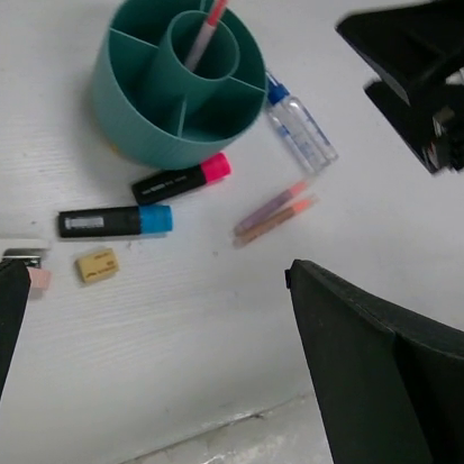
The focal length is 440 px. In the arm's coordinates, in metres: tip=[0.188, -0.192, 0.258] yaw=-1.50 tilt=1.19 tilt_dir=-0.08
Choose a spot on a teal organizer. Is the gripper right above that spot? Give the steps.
Teal organizer: pixel (167, 115)
Spot straight below the gripper: (62, 315)
Offset right in the image ≈ 0.071 m
Offset up in the image ≈ 0.169 m
Image right, in the arm's axes = (cos(yaw), sin(yaw)) = (cos(-1.50), sin(-1.50)) = (0.071, -0.997)
Image up, in the arm's axes = (-sin(yaw), cos(yaw)) = (0.997, 0.071)
Move = offset right * image right + offset up * image up = 0.071 * (0.071, -0.997) + 0.169 * (0.997, 0.071) = (0.174, -0.059) m
Target = tip + move = (0.188, -0.192) + (0.174, -0.059) = (0.362, -0.251) m
Length of the move = sqrt(0.174^2 + (-0.059)^2) = 0.184 m
Lined up (within 0.02 m)? 0.184 >= 0.02, so no
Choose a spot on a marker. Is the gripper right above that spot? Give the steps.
Marker: pixel (165, 184)
Spot straight below the gripper: (62, 315)
Offset right in the image ≈ 0.087 m
Offset up in the image ≈ 0.124 m
Image right, in the arm's axes = (cos(yaw), sin(yaw)) = (cos(-1.50), sin(-1.50)) = (0.071, -0.997)
Image up, in the arm's axes = (-sin(yaw), cos(yaw)) = (0.997, 0.071)
Move = offset right * image right + offset up * image up = 0.087 * (0.071, -0.997) + 0.124 * (0.997, 0.071) = (0.130, -0.078) m
Target = tip + move = (0.188, -0.192) + (0.130, -0.078) = (0.318, -0.270) m
Length of the move = sqrt(0.130^2 + (-0.078)^2) = 0.152 m
Lined up (within 0.02 m)? 0.152 >= 0.02, so no
